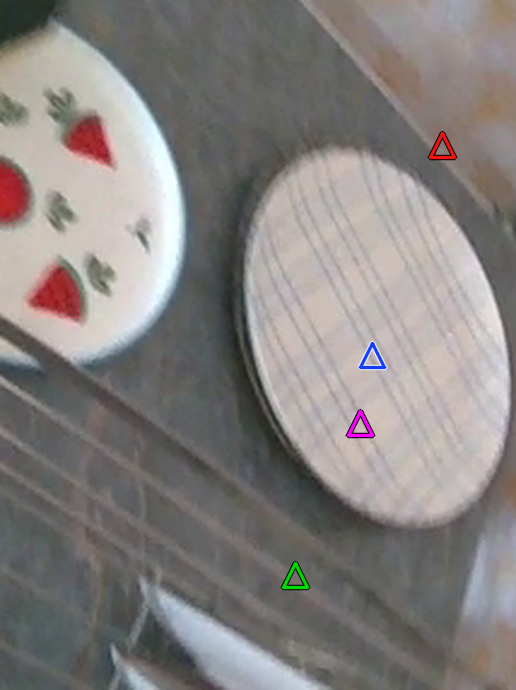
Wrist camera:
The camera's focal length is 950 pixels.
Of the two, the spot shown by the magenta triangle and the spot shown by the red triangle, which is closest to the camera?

spot shown by the magenta triangle

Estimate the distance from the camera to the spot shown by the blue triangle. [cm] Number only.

62.8

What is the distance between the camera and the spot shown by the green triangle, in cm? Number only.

56.8

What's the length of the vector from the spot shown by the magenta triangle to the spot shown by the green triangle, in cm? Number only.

10.4

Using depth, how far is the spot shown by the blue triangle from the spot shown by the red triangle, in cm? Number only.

32.6

